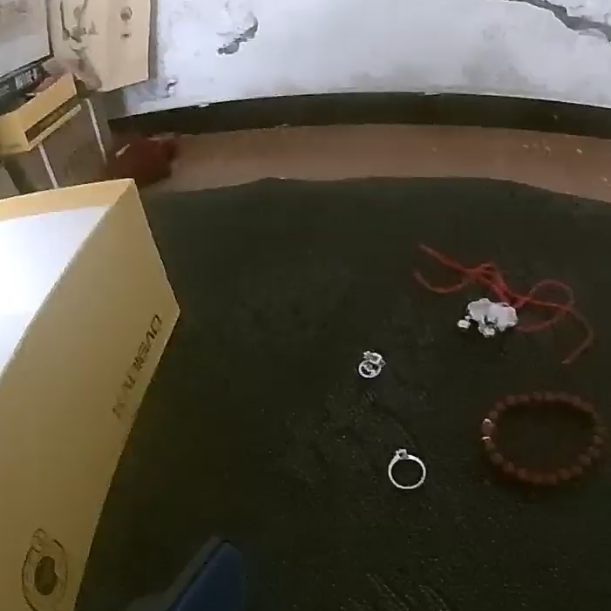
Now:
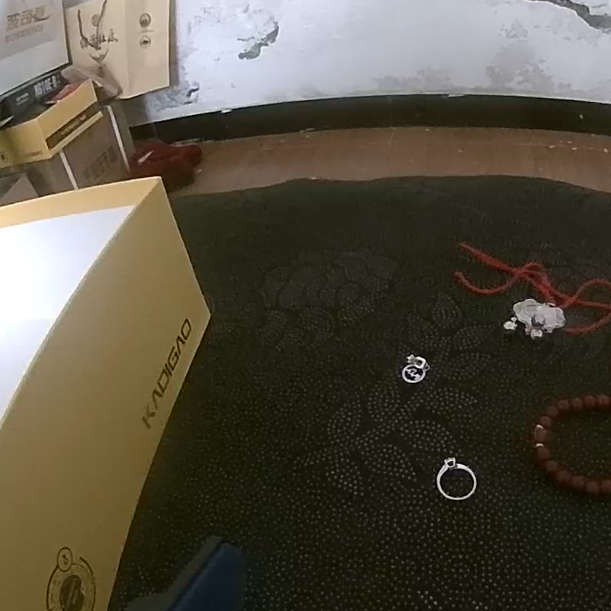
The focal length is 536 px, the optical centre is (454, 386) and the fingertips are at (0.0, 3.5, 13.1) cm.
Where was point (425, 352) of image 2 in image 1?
[381, 348]
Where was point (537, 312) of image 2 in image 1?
[490, 311]
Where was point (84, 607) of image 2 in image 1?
[58, 587]
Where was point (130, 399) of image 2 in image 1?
[101, 391]
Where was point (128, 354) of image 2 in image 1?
[100, 348]
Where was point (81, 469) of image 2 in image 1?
[55, 456]
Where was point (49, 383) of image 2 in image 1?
[26, 376]
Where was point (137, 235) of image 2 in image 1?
[110, 234]
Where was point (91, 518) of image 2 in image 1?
[64, 503]
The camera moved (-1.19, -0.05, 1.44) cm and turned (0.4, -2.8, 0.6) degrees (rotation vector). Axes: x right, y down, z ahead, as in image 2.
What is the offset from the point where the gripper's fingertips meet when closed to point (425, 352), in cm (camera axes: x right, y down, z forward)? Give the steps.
In image 1: (381, 348)
Lens distortion: small
Corrected for the turn = (381, 348) rotated by (-0.4, 2.8, -0.6) degrees = (407, 353)
Shift in x = 407 − 425 = -18 px
Pixels from centre = 407 − 454 = -47 px
Depth = (focal length × move right − pixels from centre × move ahead) ÷ shift = (536 × (-1.19) − (-47) × 1.44) ÷ (-18) = (-637.84 − (-67.68)) ÷ (-18) = -570.16 ÷ (-18) = 31.7 cm
Right of the camera = (x − centre x) × depth ÷ focal length = (425 − 454) × 31.7 ÷ 536 = -1.7 cm
Down from the camera = (y − centre y) × depth ÷ focal length = (352 − 386) × 31.7 ÷ 536 = -2.0 cm
Offset = (right, down, depth) − fingertips = (-1.7, -2.0, 31.7) − (0.0, 3.5, 13.1) = (-1.7, -5.5, 18.6) cm
Would closing now pinch that exact spot? no
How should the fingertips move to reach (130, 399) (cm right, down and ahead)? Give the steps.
In image 1: (101, 391)
Lens distortion: too large to triangulate
Estimated depth ≈ 23.4 cm
Right of the camera ≈ -16.3 cm
Down from the camera ≈ 0.7 cm
Offset = (right, down, depth) − fingertips = (-16.3, 0.7, 23.4) − (0.0, 3.5, 13.1) = (-16.3, -2.8, 10.3) cm
Would closing now pinch that exact spot? no
